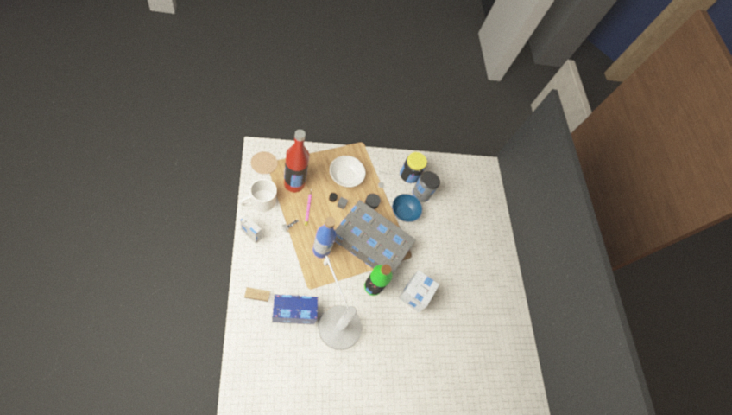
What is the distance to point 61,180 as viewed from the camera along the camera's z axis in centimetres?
204.1

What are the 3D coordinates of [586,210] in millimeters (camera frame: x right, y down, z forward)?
(639, 9, 1272)

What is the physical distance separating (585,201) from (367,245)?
2.210 feet

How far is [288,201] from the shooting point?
153.4 cm

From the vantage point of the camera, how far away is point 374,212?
1510 millimetres

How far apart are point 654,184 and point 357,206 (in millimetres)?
1260

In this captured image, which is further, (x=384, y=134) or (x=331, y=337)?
(x=384, y=134)

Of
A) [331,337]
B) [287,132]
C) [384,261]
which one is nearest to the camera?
[331,337]

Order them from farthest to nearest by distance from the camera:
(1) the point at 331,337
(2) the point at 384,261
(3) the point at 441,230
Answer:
(3) the point at 441,230 → (2) the point at 384,261 → (1) the point at 331,337

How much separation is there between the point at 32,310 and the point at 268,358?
3.845 feet

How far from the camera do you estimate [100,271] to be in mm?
1899

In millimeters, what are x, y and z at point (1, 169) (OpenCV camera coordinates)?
(-1669, -176, 2008)

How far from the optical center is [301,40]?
2735 millimetres

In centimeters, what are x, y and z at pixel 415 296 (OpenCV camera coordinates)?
(15.6, 27.8, 137.9)

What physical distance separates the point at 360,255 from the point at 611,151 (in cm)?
137.7

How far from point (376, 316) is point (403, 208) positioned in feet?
1.348

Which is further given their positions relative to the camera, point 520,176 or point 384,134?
point 384,134

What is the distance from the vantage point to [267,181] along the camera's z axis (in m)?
1.476

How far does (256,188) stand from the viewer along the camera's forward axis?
1.498 meters

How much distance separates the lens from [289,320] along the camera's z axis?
1.309m

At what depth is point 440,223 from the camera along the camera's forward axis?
5.309 ft

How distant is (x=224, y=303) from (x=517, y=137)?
55.52 inches
